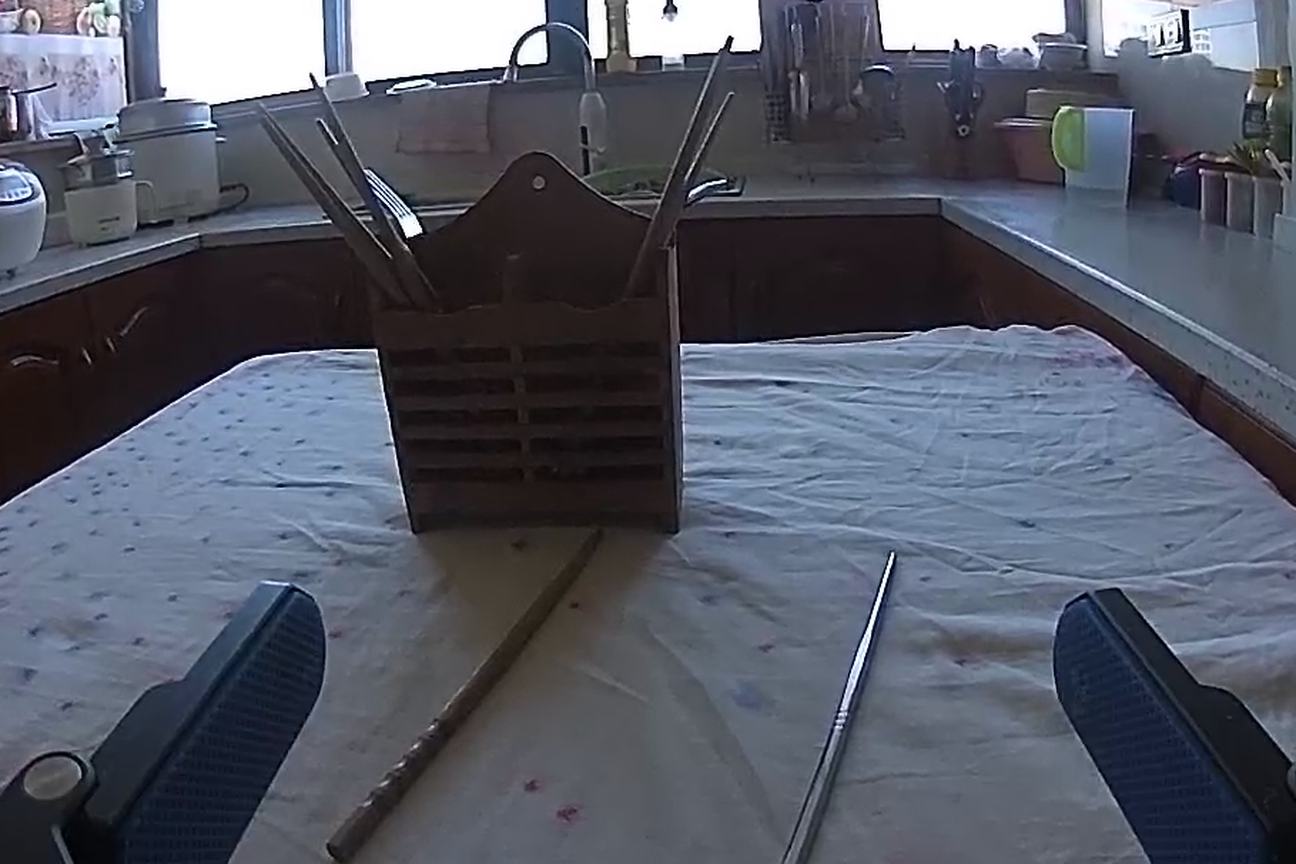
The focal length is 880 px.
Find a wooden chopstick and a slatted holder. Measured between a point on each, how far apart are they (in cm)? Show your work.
Wooden chopstick: at (494, 667), depth ~ 31.2 cm
Slatted holder: at (533, 404), depth ~ 41.8 cm
Gap across the image ~ 9.3 cm
Depth gap = 41.8 - 31.2 = 10.6 cm
Distance = sqrt(gap across the image**2 + depth gap**2) = sqrt(9.3**2 + 10.6**2) = 14.1 cm
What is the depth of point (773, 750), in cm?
26.3
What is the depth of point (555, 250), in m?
0.46
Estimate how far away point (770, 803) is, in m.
0.24
